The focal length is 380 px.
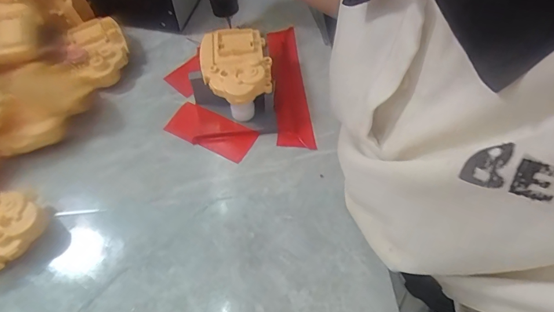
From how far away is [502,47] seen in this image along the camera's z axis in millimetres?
153

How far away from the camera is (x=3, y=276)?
1.147 ft

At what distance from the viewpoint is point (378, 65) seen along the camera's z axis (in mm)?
240

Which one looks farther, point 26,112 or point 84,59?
point 84,59

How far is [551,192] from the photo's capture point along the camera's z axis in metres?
0.15

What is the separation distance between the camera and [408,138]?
228 millimetres

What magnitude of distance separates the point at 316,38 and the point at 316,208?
249mm

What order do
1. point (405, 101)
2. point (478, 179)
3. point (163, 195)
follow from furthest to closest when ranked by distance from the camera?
1. point (163, 195)
2. point (405, 101)
3. point (478, 179)

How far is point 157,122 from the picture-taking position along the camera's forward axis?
44.1 cm

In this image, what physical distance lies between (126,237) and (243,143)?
152mm

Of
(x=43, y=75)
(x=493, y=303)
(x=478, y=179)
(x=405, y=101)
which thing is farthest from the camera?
(x=43, y=75)

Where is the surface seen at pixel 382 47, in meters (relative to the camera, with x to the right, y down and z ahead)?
(0.066, -0.068, 0.237)

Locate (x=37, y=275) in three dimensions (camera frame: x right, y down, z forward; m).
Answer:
(-0.220, 0.110, 0.347)

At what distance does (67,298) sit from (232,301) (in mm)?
146

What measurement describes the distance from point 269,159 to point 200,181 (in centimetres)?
7.7

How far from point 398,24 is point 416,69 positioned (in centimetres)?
2.9

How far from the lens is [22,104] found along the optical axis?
0.40m

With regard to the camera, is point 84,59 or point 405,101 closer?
point 405,101

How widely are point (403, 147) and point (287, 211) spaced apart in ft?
0.55

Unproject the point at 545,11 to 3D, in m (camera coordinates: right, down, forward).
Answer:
(0.101, -0.054, 0.142)

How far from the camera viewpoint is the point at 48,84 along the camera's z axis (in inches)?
16.41

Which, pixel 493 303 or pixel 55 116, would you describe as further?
pixel 55 116

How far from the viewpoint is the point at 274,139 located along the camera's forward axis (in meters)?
0.42
